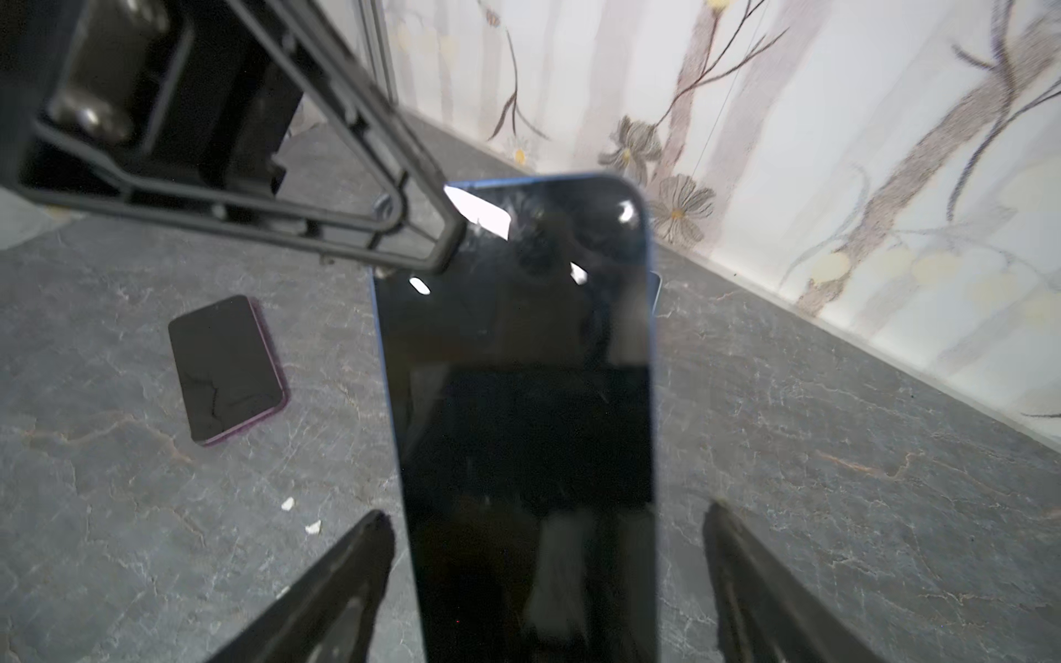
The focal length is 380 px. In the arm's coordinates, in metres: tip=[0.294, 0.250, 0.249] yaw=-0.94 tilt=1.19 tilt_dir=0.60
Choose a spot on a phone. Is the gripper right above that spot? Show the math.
Phone: at (234, 392)
Spot straight below the gripper: (534, 548)
Offset right in the picture ≈ -0.262 m
Offset up in the picture ≈ 0.155 m
Picture right, in the arm's axes = (cos(yaw), sin(yaw)) = (cos(-0.94), sin(-0.94)) = (0.590, -0.808)
Picture up, in the arm's axes = (-sin(yaw), cos(yaw)) = (0.808, 0.590)
Move = offset right × picture right + offset up × picture up = -0.262 × (0.590, -0.808) + 0.155 × (0.808, 0.590) = (-0.029, 0.303) m
New position = tip + move = (0.294, 0.250) + (-0.029, 0.303) = (0.265, 0.553) m
Distance to move = √((-0.029)² + 0.303²) = 0.304 m
Lined up (within 0.02 m)? 0.304 ≥ 0.02, so no
